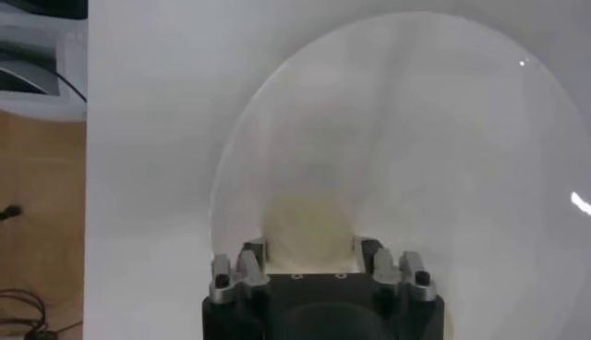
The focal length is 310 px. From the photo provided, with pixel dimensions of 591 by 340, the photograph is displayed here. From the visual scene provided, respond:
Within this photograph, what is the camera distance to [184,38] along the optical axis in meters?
0.23

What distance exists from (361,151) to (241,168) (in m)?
0.09

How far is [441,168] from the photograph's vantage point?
0.824 ft

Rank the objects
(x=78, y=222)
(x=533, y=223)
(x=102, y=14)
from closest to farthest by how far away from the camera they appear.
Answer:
1. (x=102, y=14)
2. (x=533, y=223)
3. (x=78, y=222)

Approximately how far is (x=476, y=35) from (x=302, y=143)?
15.5 centimetres

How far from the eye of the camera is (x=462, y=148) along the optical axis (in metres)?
0.25

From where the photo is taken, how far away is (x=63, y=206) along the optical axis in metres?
0.92

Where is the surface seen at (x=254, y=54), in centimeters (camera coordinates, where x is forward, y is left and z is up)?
(23.2, 3.4, 9.0)

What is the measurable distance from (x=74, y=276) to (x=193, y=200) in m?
0.99

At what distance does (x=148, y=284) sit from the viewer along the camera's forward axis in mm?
236

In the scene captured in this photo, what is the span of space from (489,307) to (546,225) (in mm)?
86

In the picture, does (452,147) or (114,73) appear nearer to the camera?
(114,73)

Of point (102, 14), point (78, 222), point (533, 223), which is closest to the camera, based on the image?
point (102, 14)

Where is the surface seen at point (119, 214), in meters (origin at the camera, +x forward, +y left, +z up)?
(0.230, 0.136, -0.031)

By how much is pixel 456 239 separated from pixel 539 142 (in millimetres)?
104

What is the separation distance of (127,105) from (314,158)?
0.14 m

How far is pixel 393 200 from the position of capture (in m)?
0.25

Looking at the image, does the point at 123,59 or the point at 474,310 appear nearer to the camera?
the point at 123,59

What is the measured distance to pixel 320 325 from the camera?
0.406 ft

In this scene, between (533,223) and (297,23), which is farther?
(533,223)

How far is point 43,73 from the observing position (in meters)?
0.69

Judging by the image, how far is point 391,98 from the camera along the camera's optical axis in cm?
23.9

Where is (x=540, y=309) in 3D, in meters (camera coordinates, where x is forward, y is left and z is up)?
(0.271, -0.216, -0.121)
